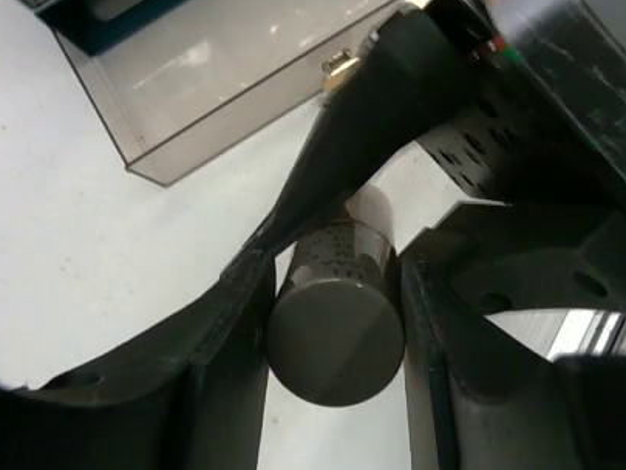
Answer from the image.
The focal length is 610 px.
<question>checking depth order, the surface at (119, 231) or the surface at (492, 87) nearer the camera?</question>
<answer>surface at (492, 87)</answer>
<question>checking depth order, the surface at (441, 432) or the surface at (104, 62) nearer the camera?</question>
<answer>surface at (441, 432)</answer>
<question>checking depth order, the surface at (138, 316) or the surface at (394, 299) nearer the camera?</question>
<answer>surface at (394, 299)</answer>
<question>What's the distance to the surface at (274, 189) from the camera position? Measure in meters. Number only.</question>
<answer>0.464</answer>
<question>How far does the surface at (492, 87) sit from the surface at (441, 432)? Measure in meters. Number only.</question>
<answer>0.087</answer>
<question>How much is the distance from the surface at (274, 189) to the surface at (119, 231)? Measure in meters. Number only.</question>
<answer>0.123</answer>
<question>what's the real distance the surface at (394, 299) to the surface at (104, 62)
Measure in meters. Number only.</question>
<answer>0.444</answer>
